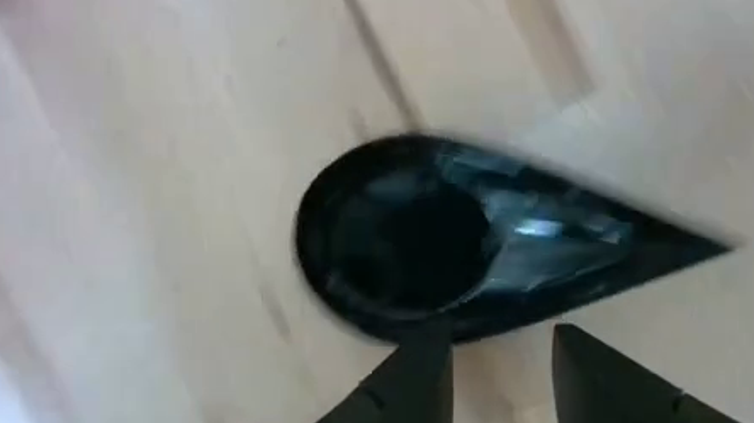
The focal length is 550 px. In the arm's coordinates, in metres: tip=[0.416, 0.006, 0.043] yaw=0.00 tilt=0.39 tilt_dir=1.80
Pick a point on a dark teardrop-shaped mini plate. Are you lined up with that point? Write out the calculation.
Dark teardrop-shaped mini plate: pixel (471, 245)
Spot straight below the gripper: (510, 330)
Offset right in the image ≈ -0.010 m
Offset up in the image ≈ 0.021 m
Image right, in the arm's axes = (cos(yaw), sin(yaw)) = (cos(0.00), sin(0.00)) = (1.000, 0.000)
Image up, in the arm's axes = (-sin(yaw), cos(yaw)) = (0.000, 1.000)
Move = offset right · image right + offset up · image up = -0.010 · (1.000, 0.000) + 0.021 · (0.000, 1.000) = (-0.010, 0.021) m
Goal = tip + move = (0.416, 0.006) + (-0.010, 0.021) = (0.406, 0.027) m
Length of the move = √((-0.010)² + 0.021²) = 0.023 m
Lined up (within 0.02 m)? 0.023 ≥ 0.02, so no
